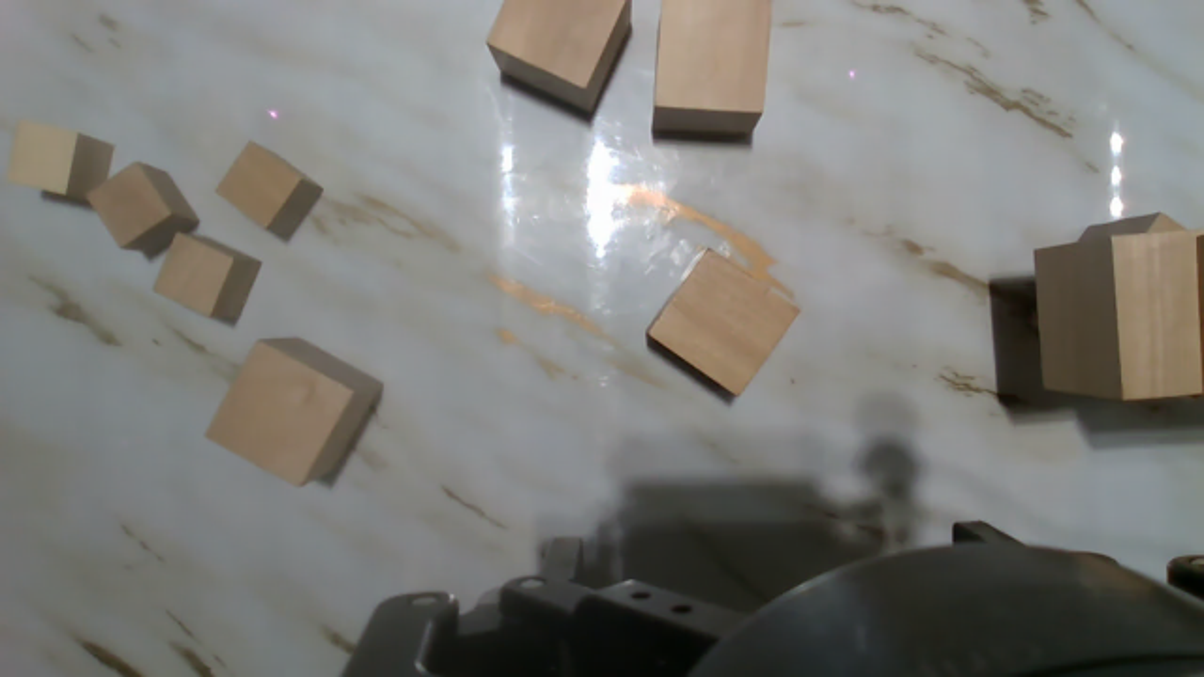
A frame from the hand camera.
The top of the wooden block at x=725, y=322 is 2 inches above the tabletop.
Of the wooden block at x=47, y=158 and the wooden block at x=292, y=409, the wooden block at x=292, y=409 is taller.
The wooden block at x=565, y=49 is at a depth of 15 inches.
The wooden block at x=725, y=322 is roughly 2 inches across.
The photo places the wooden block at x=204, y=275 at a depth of 16 inches.
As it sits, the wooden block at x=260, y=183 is 1 inch tall.
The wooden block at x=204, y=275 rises 1 inch from the tabletop.
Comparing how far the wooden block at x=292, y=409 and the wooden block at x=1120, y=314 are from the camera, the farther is the wooden block at x=292, y=409.
